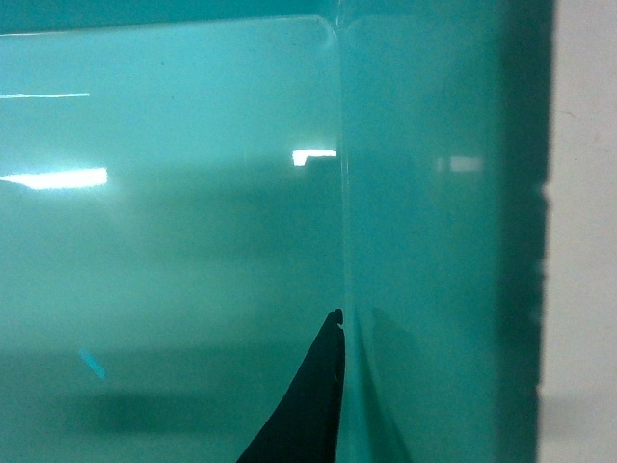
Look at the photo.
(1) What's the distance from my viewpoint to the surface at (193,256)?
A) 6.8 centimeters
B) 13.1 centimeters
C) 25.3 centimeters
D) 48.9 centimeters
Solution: B) 13.1 centimeters
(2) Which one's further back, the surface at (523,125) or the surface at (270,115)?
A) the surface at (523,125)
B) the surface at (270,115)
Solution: B) the surface at (270,115)
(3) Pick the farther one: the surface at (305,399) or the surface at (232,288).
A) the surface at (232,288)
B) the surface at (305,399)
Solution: A) the surface at (232,288)
